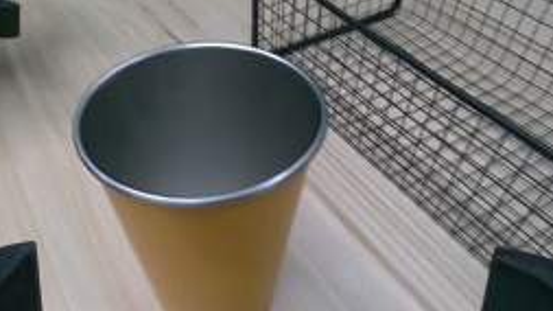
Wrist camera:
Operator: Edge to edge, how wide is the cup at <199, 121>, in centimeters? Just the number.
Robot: 7.6
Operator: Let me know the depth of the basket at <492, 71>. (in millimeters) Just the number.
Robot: 348
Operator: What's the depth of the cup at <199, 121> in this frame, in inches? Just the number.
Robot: 8.1
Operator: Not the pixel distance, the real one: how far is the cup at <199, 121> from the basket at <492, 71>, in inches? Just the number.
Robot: 10.4
